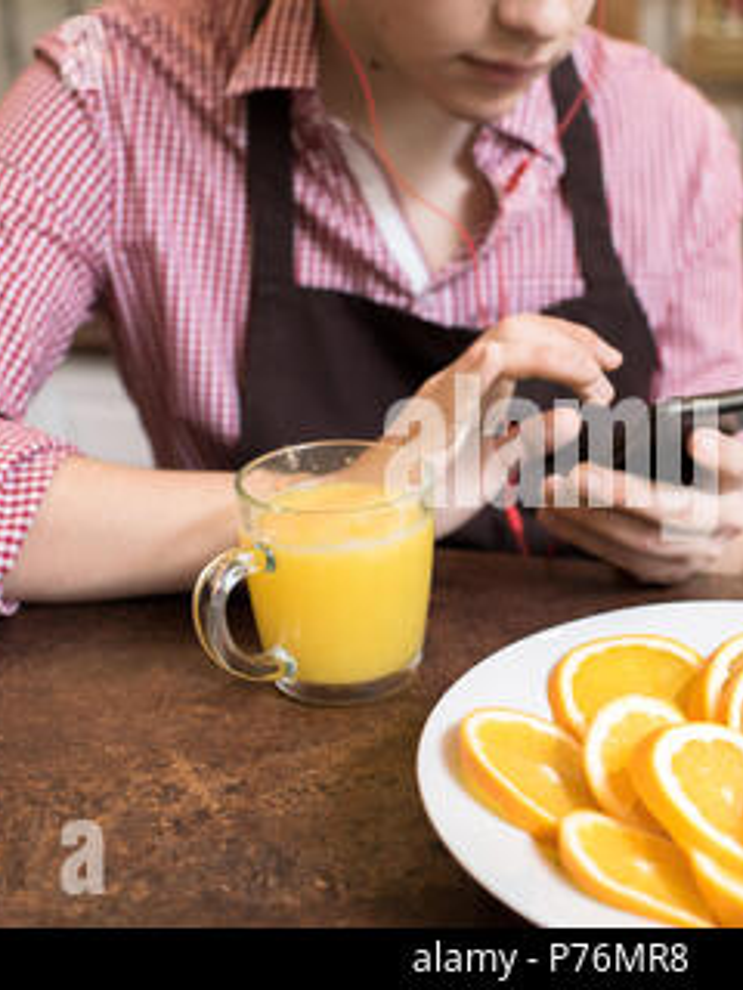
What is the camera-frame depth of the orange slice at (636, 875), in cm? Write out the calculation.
Edges: (558, 857), (715, 923)
Actual size across the line of sight: about 8.2 cm
Size in pixels = sqrt((715 - 558)^2 + (923 - 857)^2) = 170 px
Focal length: about 1230 px
Depth = focal length * actual size / size in pixels = 1230 * 8.2 / 170 = 59.3 cm
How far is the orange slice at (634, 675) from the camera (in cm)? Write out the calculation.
Edges: (547, 701), (700, 656)
Actual size across the line of sight: about 9.8 cm
Size in pixels = sqrt((700 - 547)^2 + (701 - 656)^2) = 159 px
Depth = focal length * actual size / size in pixels = 1230 * 9.8 / 159 = 75.8 cm
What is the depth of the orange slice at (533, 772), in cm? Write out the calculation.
Edges: (461, 773), (583, 773)
Actual size across the line of sight: about 6.6 cm
Size in pixels = 583 - 461 = 122 px
Depth = focal length * actual size / size in pixels = 1230 * 6.6 / 122 = 66.5 cm
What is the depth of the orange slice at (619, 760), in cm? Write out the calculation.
Edges: (641, 695), (614, 817)
Actual size across the line of sight: about 6.8 cm
Size in pixels = sqrt((641 - 614)^2 + (817 - 695)^2) = 125 px
Depth = focal length * actual size / size in pixels = 1230 * 6.8 / 125 = 66.9 cm
